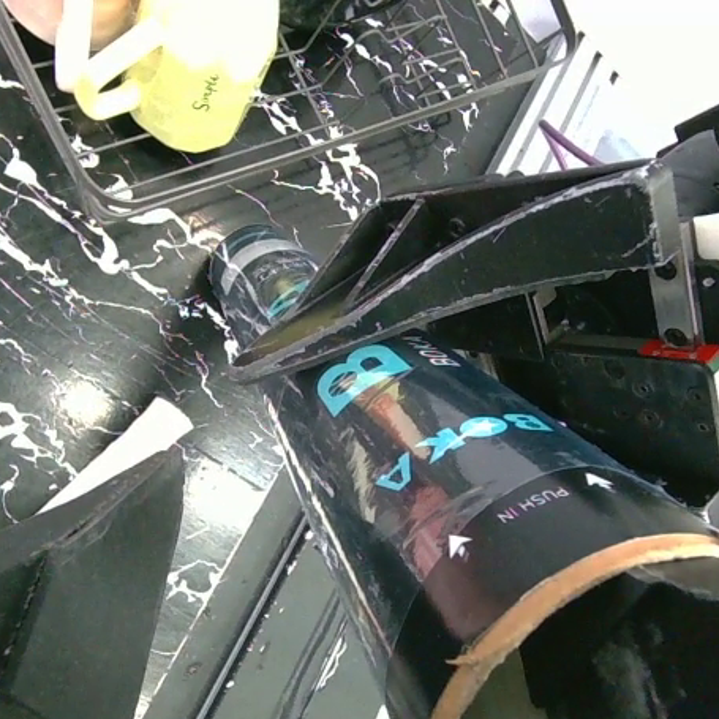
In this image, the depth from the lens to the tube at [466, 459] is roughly 11.1 cm.
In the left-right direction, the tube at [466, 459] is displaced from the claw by 2.4 cm right.
